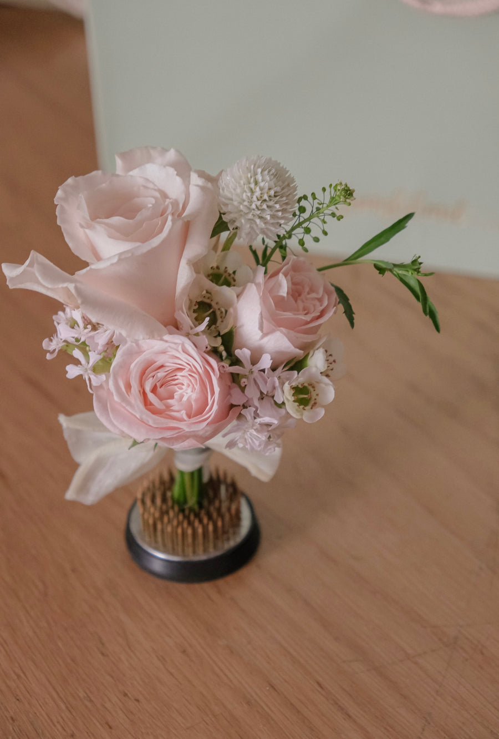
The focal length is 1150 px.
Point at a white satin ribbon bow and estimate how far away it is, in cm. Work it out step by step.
Position in the image: (132, 462)
Edges: (72, 455), (278, 462)
Size in pixels = √((278 − 72)² + (462 − 455)²) = 206 px
Real size ≈ 8.6 cm
Distance from the camera = focal length × real size ÷ size in pixels = 1150 × 8.6 ÷ 206 = 48.0 cm
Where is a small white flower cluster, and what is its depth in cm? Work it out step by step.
Position in the image: (280, 396)
Edges: (224, 434), (341, 352)
Size in pixels = √((341 − 224)² + (434 − 352)²) = 143 px
Real size ≈ 5.1 cm
Distance from the camera = focal length × real size ÷ size in pixels = 1150 × 5.1 ÷ 143 = 41.0 cm
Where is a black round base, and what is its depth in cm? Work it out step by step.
Position in the image: (194, 561)
Edges: (131, 554), (258, 547)
Size in pixels = √((258 − 131)² + (554 − 547)²) = 127 px
Real size ≈ 5.3 cm
Distance from the camera = focal length × real size ÷ size in pixels = 1150 × 5.3 ÷ 127 = 48.0 cm
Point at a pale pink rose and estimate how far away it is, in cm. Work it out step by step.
Position in the image: (166, 393)
Edges: (95, 387), (238, 408)
Size in pixels = √((238 − 95)² + (408 − 387)²) = 145 px
Real size ≈ 5.0 cm
Distance from the camera = focal length × real size ÷ size in pixels = 1150 × 5.0 ÷ 145 = 39.7 cm
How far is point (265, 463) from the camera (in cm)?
48.1
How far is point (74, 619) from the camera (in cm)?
46.3
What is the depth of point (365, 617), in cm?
47.1
